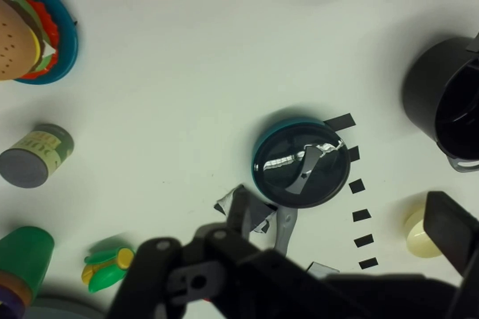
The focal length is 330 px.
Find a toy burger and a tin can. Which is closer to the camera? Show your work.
Toy burger: pixel (9, 44), depth ≈ 25.9 cm
Tin can: pixel (45, 149), depth ≈ 32.1 cm
Comparison: 25.9 < 32.1
Answer: toy burger
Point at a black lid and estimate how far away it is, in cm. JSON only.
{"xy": [302, 165], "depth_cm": 36.3}
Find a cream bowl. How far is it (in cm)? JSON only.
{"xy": [417, 239], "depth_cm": 48.2}
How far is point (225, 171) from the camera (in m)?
0.406
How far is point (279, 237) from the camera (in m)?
0.425
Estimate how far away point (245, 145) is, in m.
0.391
